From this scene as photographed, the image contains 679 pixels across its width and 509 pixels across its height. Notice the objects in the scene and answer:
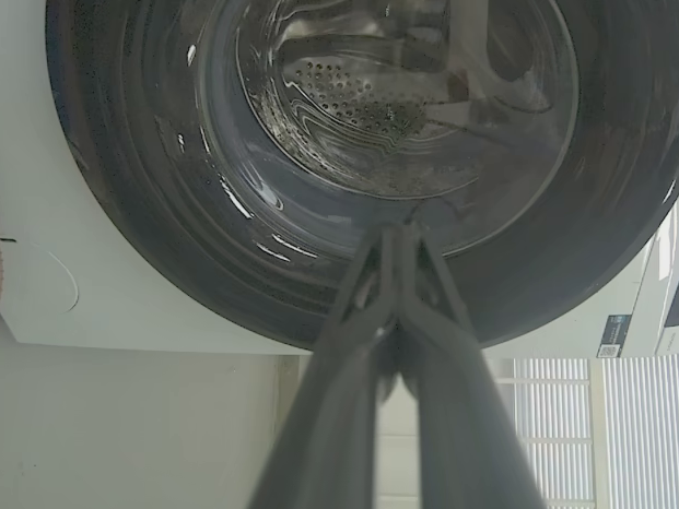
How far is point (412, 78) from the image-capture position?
0.453 meters

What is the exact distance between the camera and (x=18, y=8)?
16.83 inches

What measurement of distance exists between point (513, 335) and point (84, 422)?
69.4cm

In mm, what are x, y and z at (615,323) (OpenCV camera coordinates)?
(291, 76, 544)

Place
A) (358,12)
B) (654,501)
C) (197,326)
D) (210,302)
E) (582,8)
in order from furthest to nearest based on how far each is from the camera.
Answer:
(654,501), (197,326), (210,302), (358,12), (582,8)

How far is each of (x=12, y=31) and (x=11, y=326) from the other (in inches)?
14.62

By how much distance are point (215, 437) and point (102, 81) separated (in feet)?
3.712

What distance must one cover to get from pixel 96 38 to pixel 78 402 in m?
0.639

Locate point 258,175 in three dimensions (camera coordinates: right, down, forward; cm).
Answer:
(-7.5, -7.4, 50.9)

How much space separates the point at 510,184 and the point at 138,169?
0.314 metres

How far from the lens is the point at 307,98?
485 mm

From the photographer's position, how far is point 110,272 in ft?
1.958

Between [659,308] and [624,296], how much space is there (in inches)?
1.94

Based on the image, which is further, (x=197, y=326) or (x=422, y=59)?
(x=197, y=326)

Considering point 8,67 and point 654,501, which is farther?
point 654,501

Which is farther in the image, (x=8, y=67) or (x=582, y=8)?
(x=8, y=67)

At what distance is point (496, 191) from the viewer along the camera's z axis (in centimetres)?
47.1

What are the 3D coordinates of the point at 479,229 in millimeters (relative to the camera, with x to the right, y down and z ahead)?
(128, -22, 487)

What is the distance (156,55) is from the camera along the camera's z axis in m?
0.413

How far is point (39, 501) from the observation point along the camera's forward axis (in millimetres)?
804

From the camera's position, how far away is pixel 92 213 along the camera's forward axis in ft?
1.799

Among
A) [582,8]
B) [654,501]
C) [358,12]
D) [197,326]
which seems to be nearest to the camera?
[582,8]

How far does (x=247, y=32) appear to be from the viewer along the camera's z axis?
1.470ft
